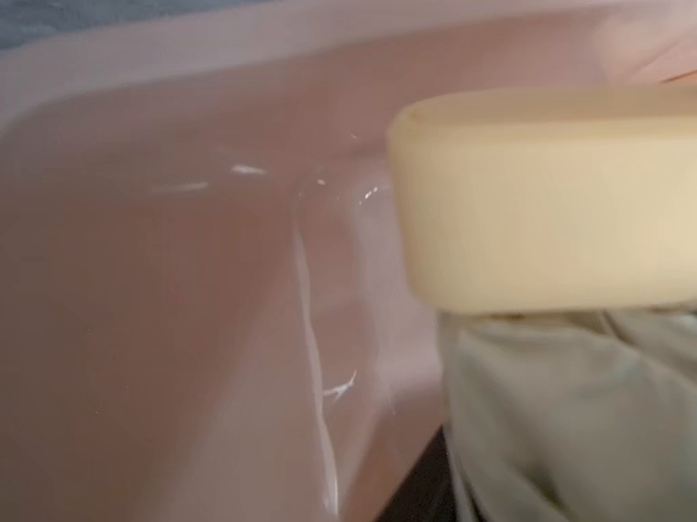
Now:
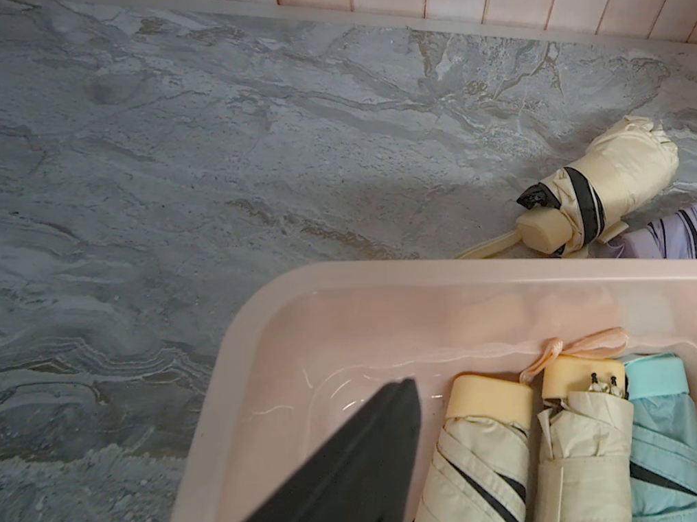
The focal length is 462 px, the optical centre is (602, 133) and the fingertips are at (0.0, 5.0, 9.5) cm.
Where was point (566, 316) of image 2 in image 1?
[637, 46]
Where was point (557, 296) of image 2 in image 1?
[621, 17]
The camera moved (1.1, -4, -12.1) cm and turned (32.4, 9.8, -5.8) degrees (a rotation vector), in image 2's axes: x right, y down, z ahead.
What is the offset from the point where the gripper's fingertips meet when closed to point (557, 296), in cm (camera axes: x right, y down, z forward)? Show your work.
Match in image 1: (621, 17)
Lens distortion: small, but non-square pixels can throw off triangulation
Depth by eye ≈ 24.8 cm
Right of the camera ≈ -2.4 cm
Down from the camera ≈ 8.2 cm
From the fingertips = (right, down, depth) - fingertips = (-2.4, 8.2, 24.8) - (0.0, 5.0, 9.5) = (-2.4, 3.2, 15.3) cm
Between the fingers? no
